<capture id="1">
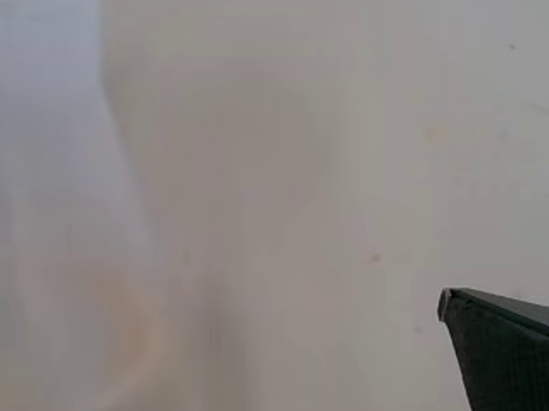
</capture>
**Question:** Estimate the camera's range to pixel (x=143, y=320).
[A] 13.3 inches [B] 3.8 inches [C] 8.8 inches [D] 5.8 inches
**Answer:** C

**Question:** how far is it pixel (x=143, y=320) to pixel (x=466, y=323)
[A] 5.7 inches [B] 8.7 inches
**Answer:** A

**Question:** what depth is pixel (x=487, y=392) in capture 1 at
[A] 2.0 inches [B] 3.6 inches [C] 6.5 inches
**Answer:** B

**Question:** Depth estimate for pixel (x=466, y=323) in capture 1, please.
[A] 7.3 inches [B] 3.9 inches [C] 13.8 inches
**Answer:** B

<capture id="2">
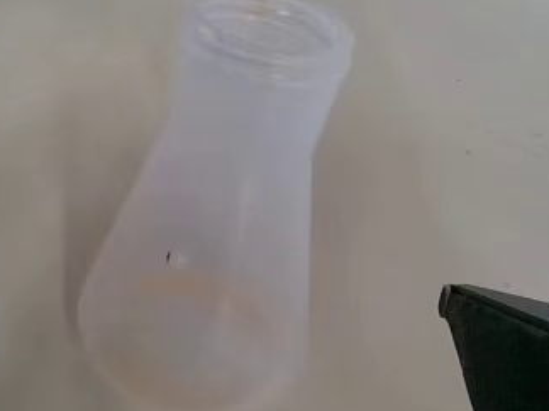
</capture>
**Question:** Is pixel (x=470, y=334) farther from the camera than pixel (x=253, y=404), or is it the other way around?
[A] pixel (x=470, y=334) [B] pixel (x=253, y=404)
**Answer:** B

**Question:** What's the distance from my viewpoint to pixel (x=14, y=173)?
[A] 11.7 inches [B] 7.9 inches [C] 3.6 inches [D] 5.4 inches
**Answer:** A

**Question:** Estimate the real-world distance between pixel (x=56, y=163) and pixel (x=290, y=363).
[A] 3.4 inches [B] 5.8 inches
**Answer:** B

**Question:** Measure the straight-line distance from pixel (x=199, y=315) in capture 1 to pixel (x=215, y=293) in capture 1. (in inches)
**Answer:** 0.5 inches

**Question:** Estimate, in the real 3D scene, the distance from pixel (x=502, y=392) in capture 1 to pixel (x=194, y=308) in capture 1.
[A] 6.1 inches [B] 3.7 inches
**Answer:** A

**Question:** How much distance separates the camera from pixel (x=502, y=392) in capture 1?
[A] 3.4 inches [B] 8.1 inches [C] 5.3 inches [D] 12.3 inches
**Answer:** A

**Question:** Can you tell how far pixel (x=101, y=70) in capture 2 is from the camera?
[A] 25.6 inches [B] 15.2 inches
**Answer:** B

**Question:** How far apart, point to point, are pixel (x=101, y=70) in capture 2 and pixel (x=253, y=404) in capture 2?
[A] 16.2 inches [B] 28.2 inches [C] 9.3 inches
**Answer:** C

